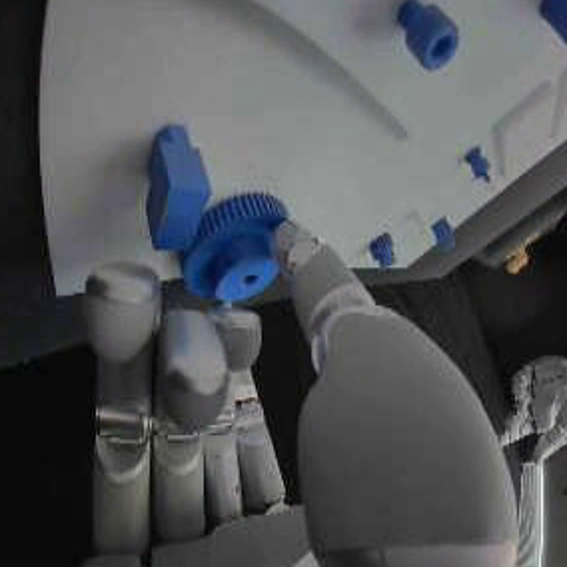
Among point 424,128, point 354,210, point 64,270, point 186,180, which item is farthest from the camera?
point 354,210

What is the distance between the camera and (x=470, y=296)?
232.1cm

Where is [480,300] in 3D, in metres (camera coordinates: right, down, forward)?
(1.933, 0.046, 2.239)

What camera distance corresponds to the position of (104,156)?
0.074 metres

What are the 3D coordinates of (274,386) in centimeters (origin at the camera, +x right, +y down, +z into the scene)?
(-2.7, 24.1, 76.1)

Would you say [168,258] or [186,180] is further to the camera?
[168,258]

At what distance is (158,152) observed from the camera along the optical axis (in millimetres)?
77

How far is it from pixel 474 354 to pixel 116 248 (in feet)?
7.719

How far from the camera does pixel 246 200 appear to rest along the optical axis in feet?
0.395

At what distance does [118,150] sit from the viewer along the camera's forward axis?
76 millimetres

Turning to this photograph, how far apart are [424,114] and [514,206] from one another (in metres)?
0.443

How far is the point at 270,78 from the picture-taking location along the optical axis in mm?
82

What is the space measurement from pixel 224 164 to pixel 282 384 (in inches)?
28.74

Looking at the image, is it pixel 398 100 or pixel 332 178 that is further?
pixel 332 178

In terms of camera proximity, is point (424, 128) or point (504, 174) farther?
point (504, 174)

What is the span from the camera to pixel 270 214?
123mm

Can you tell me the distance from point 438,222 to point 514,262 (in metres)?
2.044

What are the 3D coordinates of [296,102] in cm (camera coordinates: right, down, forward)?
(0.5, -5.4, 9.4)

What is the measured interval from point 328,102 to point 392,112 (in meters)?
0.029

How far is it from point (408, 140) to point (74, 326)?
213mm

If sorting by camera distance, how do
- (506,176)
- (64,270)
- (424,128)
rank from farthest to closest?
1. (506,176)
2. (424,128)
3. (64,270)

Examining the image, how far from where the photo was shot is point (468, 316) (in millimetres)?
2035

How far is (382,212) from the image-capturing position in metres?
0.195
